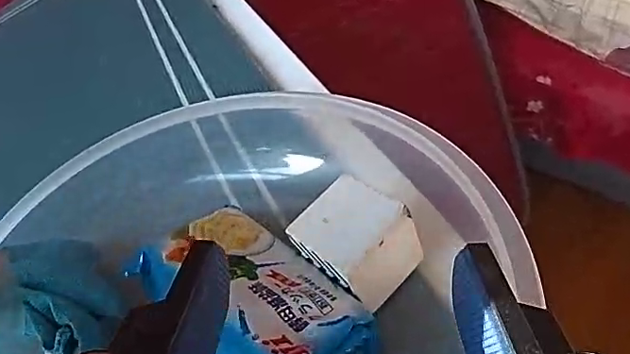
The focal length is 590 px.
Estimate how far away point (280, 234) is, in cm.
22.7
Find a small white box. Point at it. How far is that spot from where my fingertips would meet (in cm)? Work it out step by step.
Where the fingertips would meet: pixel (340, 264), depth ~ 12.9 cm
Small white box: pixel (353, 232), depth ~ 17.9 cm
Ahead = object depth - fingertip depth = 17.9 - 12.9 = 5.0 cm
Right of the fingertips ~ 0.5 cm
Down from the fingertips ~ 0.4 cm
Straight-line distance = sqrt(ahead**2 + right**2 + down**2) = sqrt(5.0**2 + 0.5**2 + 0.4**2) = 5.0 cm
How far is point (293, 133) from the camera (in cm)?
24.0
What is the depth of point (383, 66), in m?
0.815
